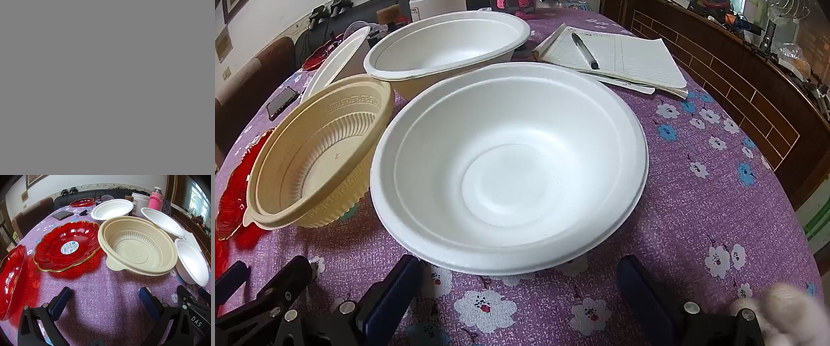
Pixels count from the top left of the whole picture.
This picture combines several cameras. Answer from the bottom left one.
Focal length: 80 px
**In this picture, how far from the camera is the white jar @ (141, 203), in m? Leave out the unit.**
0.237

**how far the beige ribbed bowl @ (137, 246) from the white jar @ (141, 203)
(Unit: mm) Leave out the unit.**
228

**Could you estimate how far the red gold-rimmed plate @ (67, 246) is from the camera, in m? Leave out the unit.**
0.168

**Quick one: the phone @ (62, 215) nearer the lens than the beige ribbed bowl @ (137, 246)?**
no

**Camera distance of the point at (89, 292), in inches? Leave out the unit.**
4.3

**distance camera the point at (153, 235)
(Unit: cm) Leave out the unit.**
15.4

